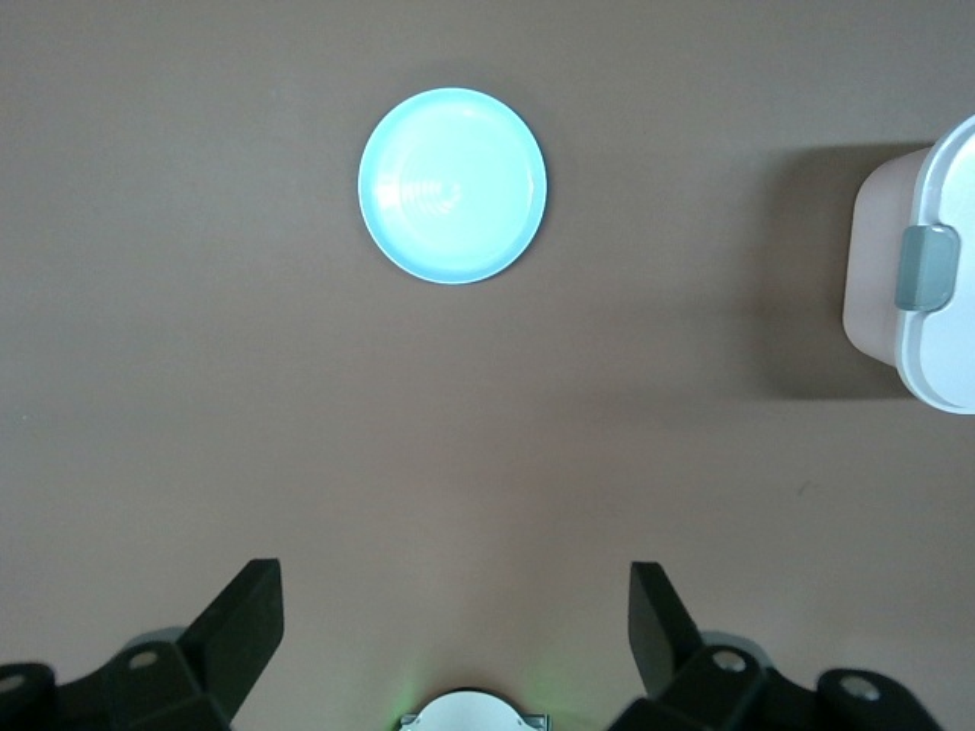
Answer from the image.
the blue plate at (451, 171) breadth:
18 cm.
the blue plate at (451, 171) depth value:
58 cm.
